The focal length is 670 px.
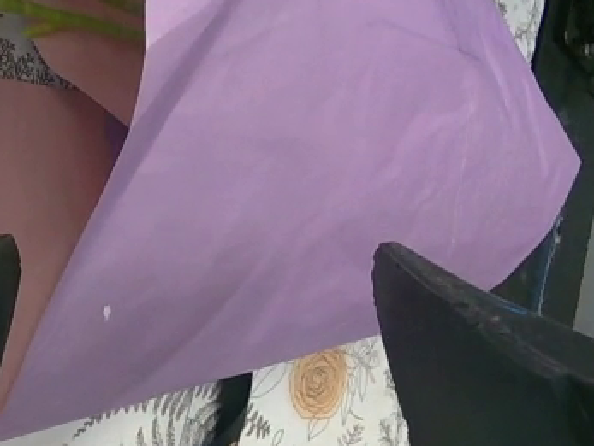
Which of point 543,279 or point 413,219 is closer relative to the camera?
point 413,219

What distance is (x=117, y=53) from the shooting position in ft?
0.795

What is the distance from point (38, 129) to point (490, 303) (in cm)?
17.2

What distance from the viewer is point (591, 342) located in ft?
0.322

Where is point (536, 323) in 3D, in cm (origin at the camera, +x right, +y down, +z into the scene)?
(3.4, 1.4, 10.4)

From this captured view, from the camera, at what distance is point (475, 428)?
10.3cm

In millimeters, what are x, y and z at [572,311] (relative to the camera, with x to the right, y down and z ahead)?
(199, 64, 529)

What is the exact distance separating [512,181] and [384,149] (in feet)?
0.325

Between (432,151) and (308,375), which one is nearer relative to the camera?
(432,151)

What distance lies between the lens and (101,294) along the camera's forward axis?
146 mm

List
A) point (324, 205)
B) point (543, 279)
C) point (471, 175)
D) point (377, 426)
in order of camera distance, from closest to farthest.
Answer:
point (324, 205) → point (471, 175) → point (377, 426) → point (543, 279)

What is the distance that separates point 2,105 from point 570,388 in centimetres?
19.8

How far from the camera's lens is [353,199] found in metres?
0.197

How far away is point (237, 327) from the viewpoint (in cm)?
18.7

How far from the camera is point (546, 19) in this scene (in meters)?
0.503

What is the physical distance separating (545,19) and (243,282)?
0.412m

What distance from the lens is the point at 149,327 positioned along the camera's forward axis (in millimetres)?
162

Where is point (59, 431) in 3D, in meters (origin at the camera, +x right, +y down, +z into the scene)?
(-0.086, 0.076, 0.238)

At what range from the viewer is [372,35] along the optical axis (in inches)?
7.11

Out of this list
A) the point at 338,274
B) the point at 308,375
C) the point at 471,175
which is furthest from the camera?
the point at 308,375

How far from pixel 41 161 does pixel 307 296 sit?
105mm

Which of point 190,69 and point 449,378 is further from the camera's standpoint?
point 190,69

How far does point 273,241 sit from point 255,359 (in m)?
0.046
